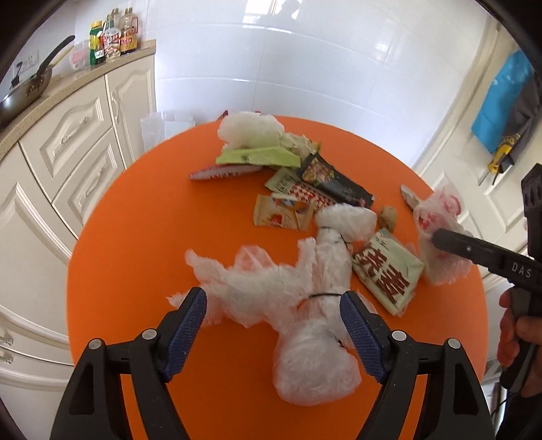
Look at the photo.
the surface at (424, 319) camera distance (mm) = 143
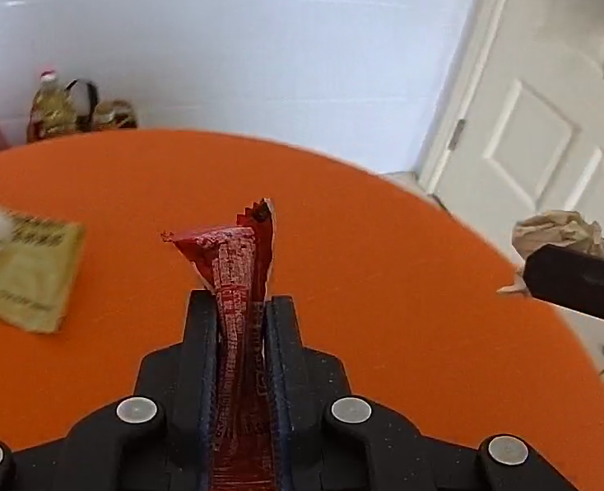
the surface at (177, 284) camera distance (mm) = 288
